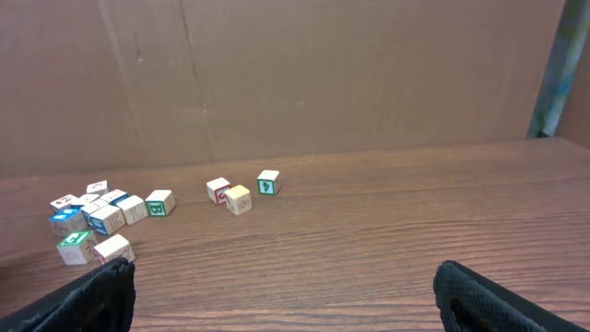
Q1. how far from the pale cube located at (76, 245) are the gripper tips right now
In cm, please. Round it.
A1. About 40cm from the pale cube located at (76, 245).

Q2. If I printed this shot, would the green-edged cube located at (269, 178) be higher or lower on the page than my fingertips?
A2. In the shot, the green-edged cube located at (269, 178) appears higher than the fingertips.

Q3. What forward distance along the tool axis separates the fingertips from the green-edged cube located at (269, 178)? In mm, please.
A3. Estimated 364mm.

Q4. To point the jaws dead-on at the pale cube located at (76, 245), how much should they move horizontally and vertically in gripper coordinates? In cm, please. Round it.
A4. The in-plane displacement from the gripper axis to the pale cube located at (76, 245) amounts to 28cm to the left and 18cm down.

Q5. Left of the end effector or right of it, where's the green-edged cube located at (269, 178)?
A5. Left!

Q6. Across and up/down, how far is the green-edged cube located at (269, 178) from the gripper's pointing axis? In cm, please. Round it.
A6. Move the gripper 4cm to the left and 15cm down.

